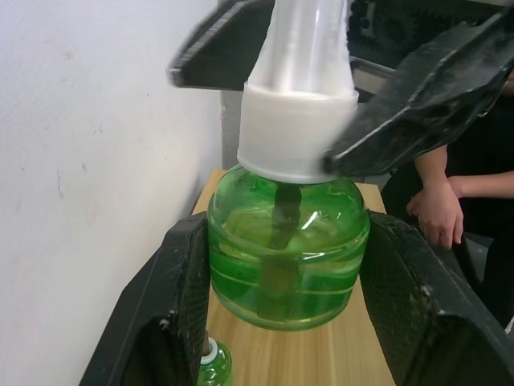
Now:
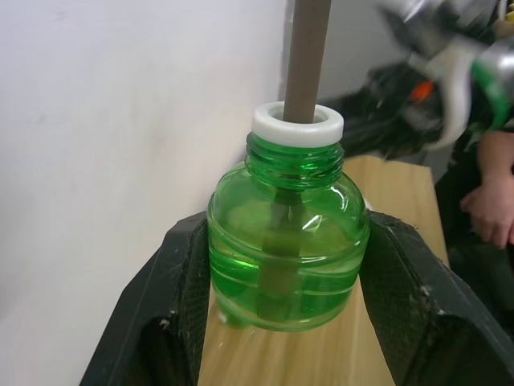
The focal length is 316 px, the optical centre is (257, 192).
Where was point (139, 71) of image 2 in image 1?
[59, 137]
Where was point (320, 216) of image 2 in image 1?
moved
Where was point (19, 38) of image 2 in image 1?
out of view
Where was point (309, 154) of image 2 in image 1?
moved
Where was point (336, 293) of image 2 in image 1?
on the gripper
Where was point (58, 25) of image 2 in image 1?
out of view
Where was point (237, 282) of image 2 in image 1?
on the gripper
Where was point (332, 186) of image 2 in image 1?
on the gripper
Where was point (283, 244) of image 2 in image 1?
moved
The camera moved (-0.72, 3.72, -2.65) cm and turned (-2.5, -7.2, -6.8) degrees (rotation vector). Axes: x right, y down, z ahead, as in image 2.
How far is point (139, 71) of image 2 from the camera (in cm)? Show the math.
Same point in image 1: (59, 137)
Lens distortion: small
Corrected for the turn = (59, 137) rotated by (2.5, 7.2, 6.8) degrees = (117, 107)
Disparity in y = 107 − 71 = 36 px
Pixels from centre = 107 − 192 = -85 px
Depth = (focal length × move down − pixels from centre × move ahead) / disparity = (316 × 3.72 − (-85) × (-2.65)) / 36 = (1175.52 − 225.25) / 36 = 950.27 / 36 = 26.4 cm
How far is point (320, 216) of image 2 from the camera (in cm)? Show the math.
Same point in image 1: it moved, so can't triangulate
Estimated depth ≈ 7.5 cm
